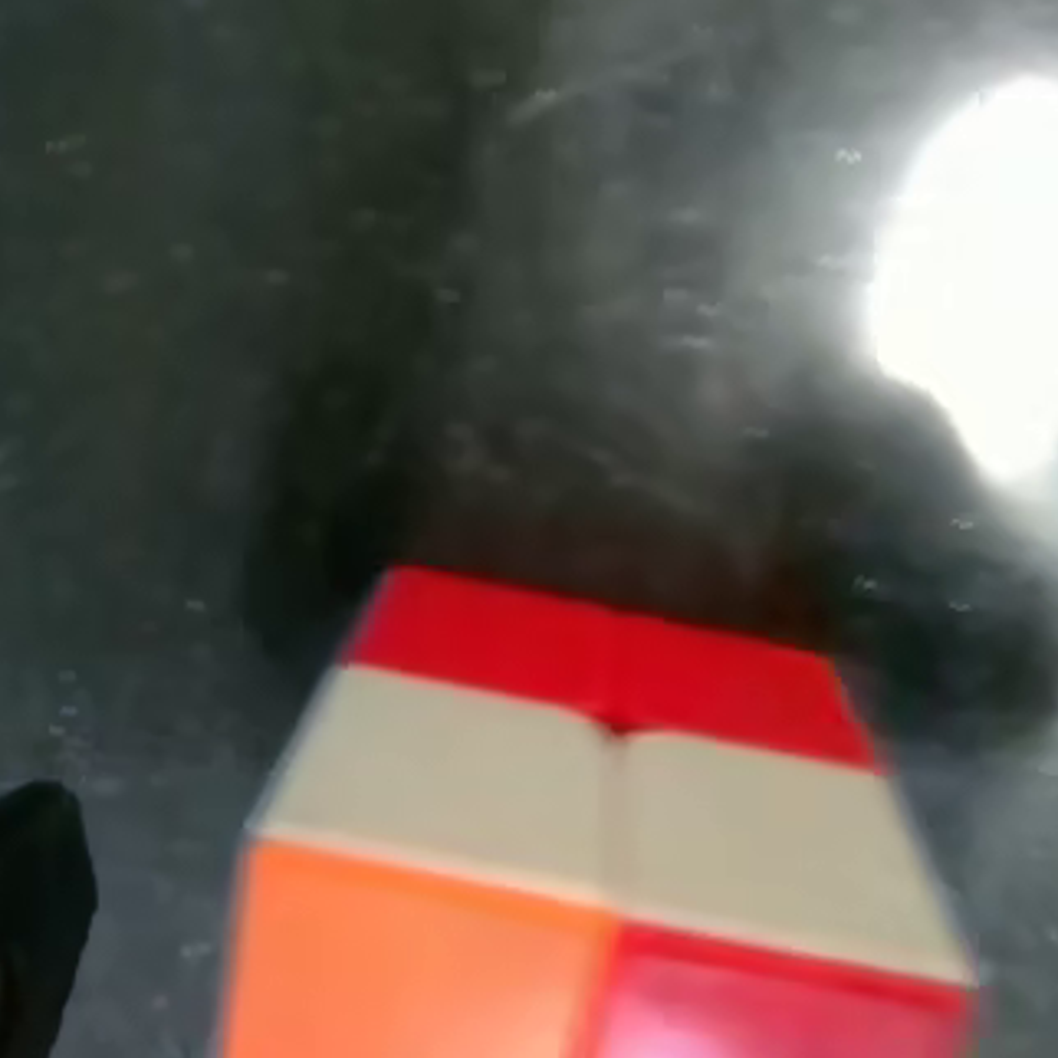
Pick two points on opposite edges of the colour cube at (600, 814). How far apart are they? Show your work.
True size ≈ 5.3 cm
Edge pixels: (254, 814), (905, 814)
Apparent size = 905 − 254 = 651 px
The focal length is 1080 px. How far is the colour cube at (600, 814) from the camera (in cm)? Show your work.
Distance from the camera = focal length × true size / apparent size = 1080 × 5.3 / 651 = 8.8 cm
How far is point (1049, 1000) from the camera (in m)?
0.13
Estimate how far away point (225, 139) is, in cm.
11.0
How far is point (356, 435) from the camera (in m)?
0.12
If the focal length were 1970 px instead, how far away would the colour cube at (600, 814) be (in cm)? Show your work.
Distance from the camera = focal length × true size / apparent size = 1970 × 5.3 / 651 = 16.0 cm
